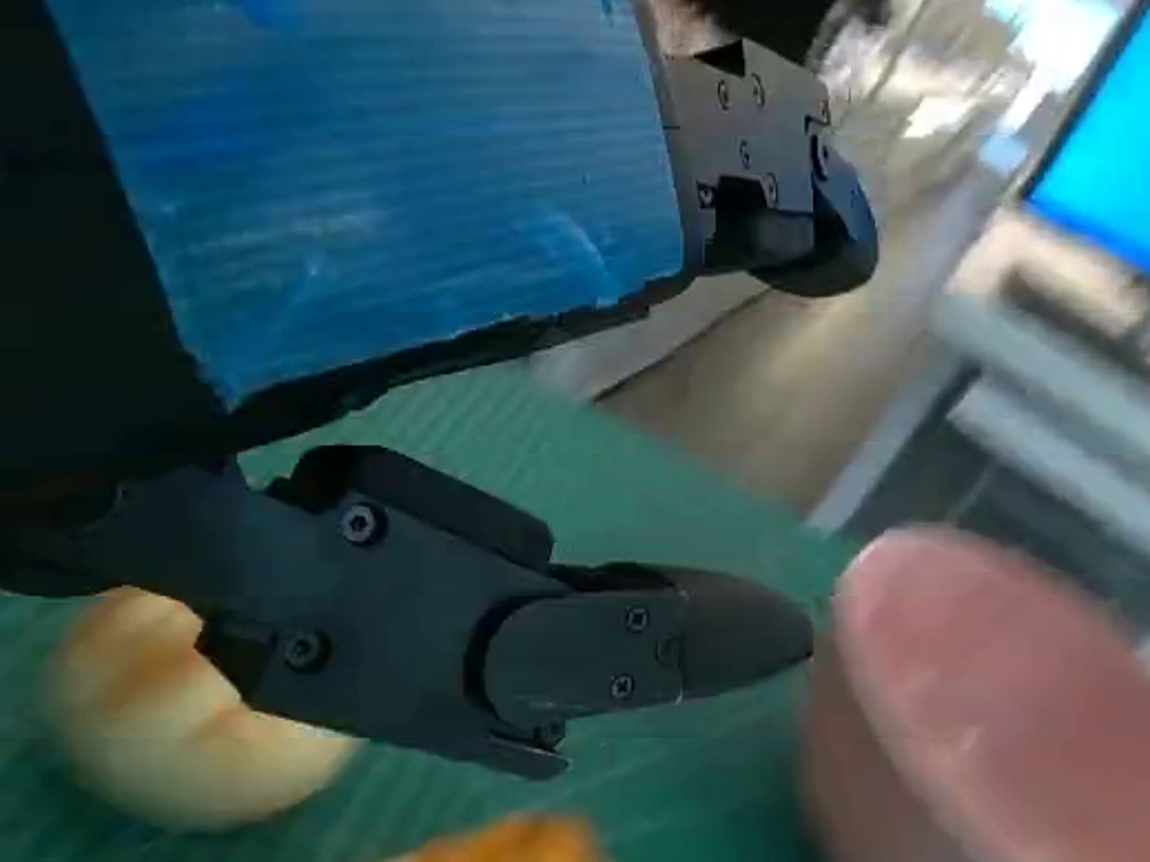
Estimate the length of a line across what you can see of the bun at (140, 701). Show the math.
Actual span ≈ 7.0 cm
Edges: (63, 641), (282, 810)
Apparent span = √((282 − 63)² + (810 − 641)²) = 277 px
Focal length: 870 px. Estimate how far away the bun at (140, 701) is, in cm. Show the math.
Distance = focal length × actual span / apparent span = 870 × 7.0 / 277 = 22.0 cm
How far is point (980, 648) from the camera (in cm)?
38.8
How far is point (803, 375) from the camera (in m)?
2.217
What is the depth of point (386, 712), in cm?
8.7
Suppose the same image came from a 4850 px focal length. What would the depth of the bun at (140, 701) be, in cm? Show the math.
Distance = focal length × actual span / apparent span = 4850 × 7.0 / 277 = 122.6 cm
